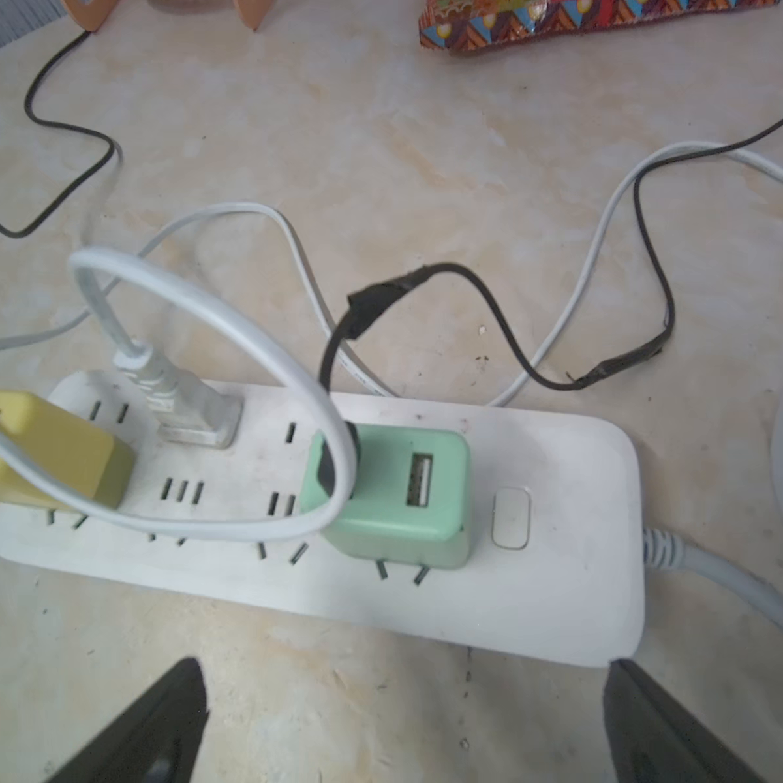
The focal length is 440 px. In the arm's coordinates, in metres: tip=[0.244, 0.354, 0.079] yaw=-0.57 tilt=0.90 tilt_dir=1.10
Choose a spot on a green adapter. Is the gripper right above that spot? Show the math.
Green adapter: pixel (402, 520)
Where the gripper would land: (432, 646)
Error right in the picture ≈ -0.001 m
Error up in the picture ≈ 0.027 m
Picture right, in the arm's axes = (cos(yaw), sin(yaw)) = (cos(-0.57), sin(-0.57)) = (0.842, -0.540)
Picture up, in the arm's axes = (-sin(yaw), cos(yaw)) = (0.540, 0.842)
Move = error right × picture right + error up × picture up = -0.001 × (0.842, -0.540) + 0.027 × (0.540, 0.842) = (0.014, 0.023) m
Goal = tip + move = (0.244, 0.354) + (0.014, 0.023) = (0.258, 0.377) m
Distance to move = √(0.014² + 0.023²) = 0.027 m
Lined up (within 0.02 m)? 0.027 ≥ 0.02, so no
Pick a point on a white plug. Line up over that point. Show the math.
White plug: pixel (198, 414)
Where the gripper would land: (432, 646)
Error right in the picture ≈ -0.074 m
Error up in the picture ≈ 0.065 m
Picture right, in the arm's axes = (cos(yaw), sin(yaw)) = (cos(-0.57), sin(-0.57)) = (0.842, -0.540)
Picture up, in the arm's axes = (-sin(yaw), cos(yaw)) = (0.540, 0.842)
Move = error right × picture right + error up × picture up = -0.074 × (0.842, -0.540) + 0.065 × (0.540, 0.842) = (-0.027, 0.095) m
Goal = tip + move = (0.244, 0.354) + (-0.027, 0.095) = (0.217, 0.449) m
Distance to move = √((-0.027)² + 0.095²) = 0.099 m
Lined up before the move (within 0.02 m)? 0.099 ≥ 0.02, so no
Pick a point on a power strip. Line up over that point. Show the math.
Power strip: pixel (546, 594)
Where the gripper would land: (432, 646)
Error right in the picture ≈ 0.037 m
Error up in the picture ≈ 0.015 m
Picture right, in the arm's axes = (cos(yaw), sin(yaw)) = (cos(-0.57), sin(-0.57)) = (0.842, -0.540)
Picture up, in the arm's axes = (-sin(yaw), cos(yaw)) = (0.540, 0.842)
Move = error right × picture right + error up × picture up = 0.037 × (0.842, -0.540) + 0.015 × (0.540, 0.842) = (0.039, -0.007) m
Goal = tip + move = (0.244, 0.354) + (0.039, -0.007) = (0.283, 0.347) m
Distance to move = √(0.039² + (-0.007)²) = 0.040 m
Lined up before the move (within 0.02 m)? 0.040 ≥ 0.02, so no
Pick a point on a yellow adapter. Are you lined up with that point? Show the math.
Yellow adapter: pixel (85, 458)
Where the gripper would land: (432, 646)
Error right in the picture ≈ -0.108 m
Error up in the picture ≈ 0.051 m
Picture right, in the arm's axes = (cos(yaw), sin(yaw)) = (cos(-0.57), sin(-0.57)) = (0.842, -0.540)
Picture up, in the arm's axes = (-sin(yaw), cos(yaw)) = (0.540, 0.842)
Move = error right × picture right + error up × picture up = -0.108 × (0.842, -0.540) + 0.051 × (0.540, 0.842) = (-0.063, 0.101) m
Goal = tip + move = (0.244, 0.354) + (-0.063, 0.101) = (0.181, 0.455) m
Distance to move = √((-0.063)² + 0.101²) = 0.119 m
Lined up (within 0.02 m)? 0.119 ≥ 0.02, so no
